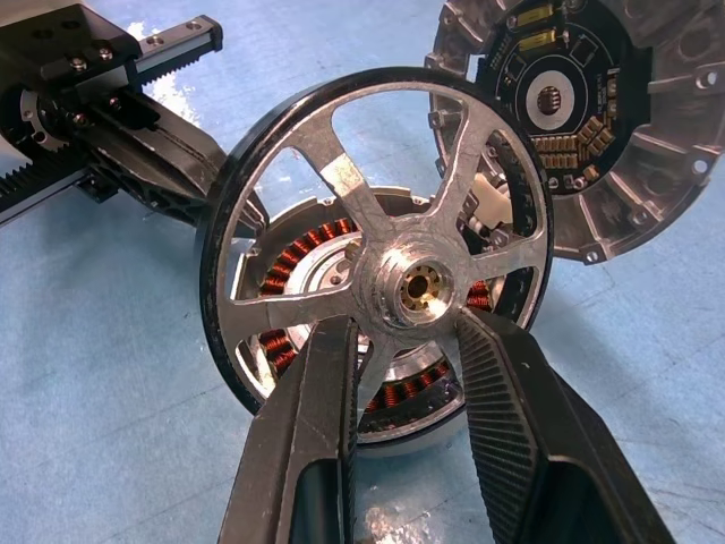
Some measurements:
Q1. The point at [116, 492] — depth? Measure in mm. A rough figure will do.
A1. 144

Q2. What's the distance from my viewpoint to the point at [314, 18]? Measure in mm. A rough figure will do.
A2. 327

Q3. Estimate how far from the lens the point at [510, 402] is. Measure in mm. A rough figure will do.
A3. 69

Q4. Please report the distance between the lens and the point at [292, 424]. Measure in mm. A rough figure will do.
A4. 65

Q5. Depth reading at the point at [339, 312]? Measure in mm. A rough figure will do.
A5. 95

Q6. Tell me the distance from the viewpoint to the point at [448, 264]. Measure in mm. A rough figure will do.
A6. 96

